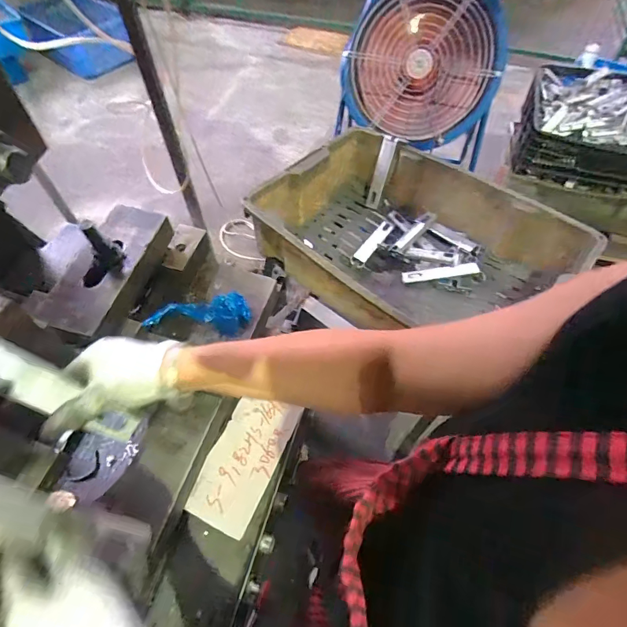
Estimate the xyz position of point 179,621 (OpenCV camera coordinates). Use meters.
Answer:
(-0.158, 0.363, 0.476)

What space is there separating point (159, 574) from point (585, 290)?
56.4 cm

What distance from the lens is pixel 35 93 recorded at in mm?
2067

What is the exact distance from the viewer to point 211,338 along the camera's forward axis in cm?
57.8

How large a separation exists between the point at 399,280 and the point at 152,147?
1.65 m

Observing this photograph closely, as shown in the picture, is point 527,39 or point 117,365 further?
point 527,39

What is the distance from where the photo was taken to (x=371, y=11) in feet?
3.66

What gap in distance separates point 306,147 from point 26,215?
1258mm

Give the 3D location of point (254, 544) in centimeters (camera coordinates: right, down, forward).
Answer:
(-7.9, 30.9, 54.0)

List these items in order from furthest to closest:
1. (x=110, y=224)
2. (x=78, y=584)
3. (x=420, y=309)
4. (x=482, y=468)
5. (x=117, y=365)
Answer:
1. (x=420, y=309)
2. (x=110, y=224)
3. (x=117, y=365)
4. (x=78, y=584)
5. (x=482, y=468)

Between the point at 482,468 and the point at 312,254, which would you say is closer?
the point at 482,468

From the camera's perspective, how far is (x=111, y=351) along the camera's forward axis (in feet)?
1.18

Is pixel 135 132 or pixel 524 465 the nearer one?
pixel 524 465

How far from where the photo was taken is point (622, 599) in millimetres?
144

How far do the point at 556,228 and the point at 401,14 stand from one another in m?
0.77

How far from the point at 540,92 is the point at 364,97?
75.3cm

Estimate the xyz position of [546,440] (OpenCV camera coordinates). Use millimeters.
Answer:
(109, 59, 189)

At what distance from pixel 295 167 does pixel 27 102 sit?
201.0cm

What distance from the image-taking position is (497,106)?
7.551 feet

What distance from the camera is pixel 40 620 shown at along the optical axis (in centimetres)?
26.5

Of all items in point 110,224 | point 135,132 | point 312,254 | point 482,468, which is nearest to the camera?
point 482,468

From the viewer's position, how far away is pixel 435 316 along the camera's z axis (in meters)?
0.81

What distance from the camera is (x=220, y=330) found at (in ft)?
1.90
